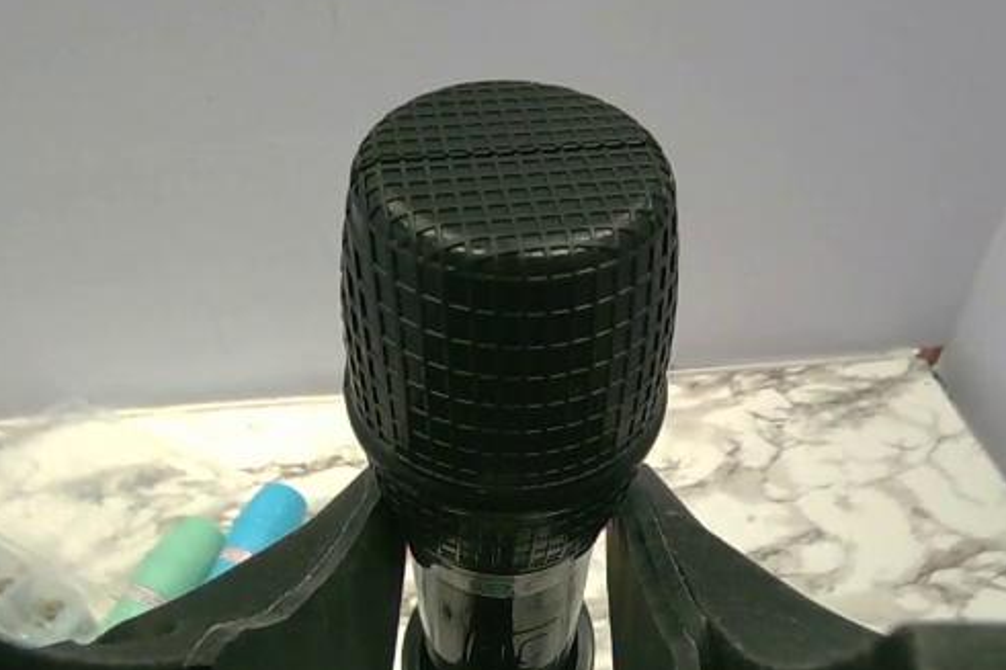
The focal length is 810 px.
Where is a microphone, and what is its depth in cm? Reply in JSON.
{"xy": [513, 238], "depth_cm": 8.2}
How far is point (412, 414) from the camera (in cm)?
9.9
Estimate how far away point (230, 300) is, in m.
0.647
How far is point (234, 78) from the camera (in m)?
0.530
